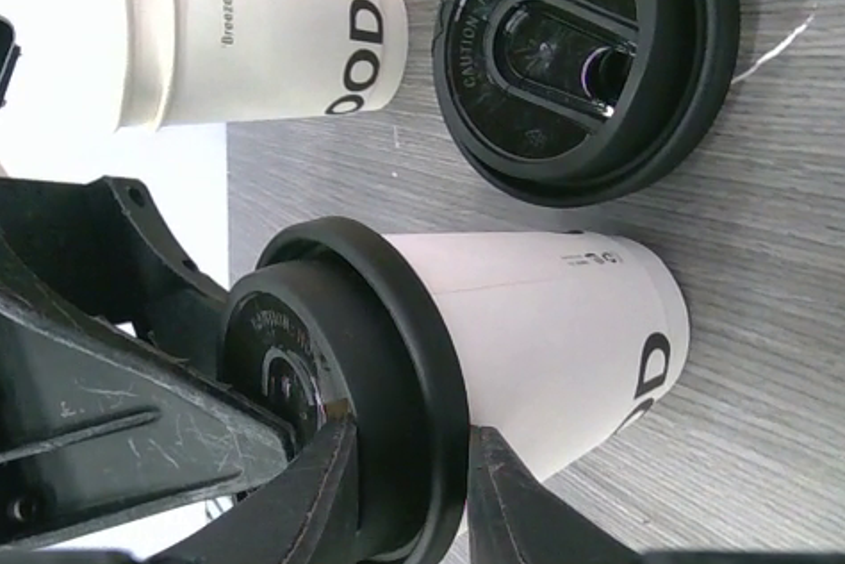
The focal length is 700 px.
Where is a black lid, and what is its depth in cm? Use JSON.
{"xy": [585, 50], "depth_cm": 18.9}
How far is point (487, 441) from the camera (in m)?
0.13
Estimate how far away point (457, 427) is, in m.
0.14
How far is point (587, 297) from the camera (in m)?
0.18
